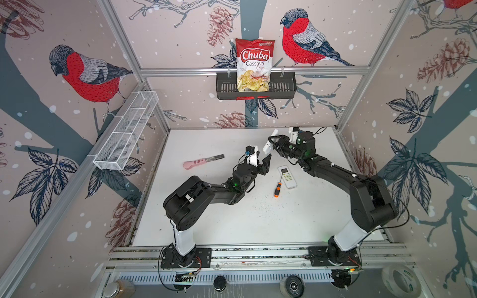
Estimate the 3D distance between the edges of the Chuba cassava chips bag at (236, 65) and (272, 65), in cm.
17.4
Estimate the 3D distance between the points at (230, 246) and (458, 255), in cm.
78.5
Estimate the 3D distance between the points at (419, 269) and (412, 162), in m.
0.427
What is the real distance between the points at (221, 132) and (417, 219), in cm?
107.9
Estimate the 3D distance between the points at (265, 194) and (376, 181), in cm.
52.8
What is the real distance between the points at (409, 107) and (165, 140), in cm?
132.1
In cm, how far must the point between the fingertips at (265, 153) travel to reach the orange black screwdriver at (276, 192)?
22.0
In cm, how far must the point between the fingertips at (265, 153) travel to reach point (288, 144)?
12.0
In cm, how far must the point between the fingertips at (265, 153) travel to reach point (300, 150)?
18.0
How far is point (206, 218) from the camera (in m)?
0.856
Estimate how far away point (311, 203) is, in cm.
90.4
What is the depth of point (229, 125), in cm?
126.5
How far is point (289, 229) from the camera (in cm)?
82.3
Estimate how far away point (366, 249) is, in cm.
77.7
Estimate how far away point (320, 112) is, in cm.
119.7
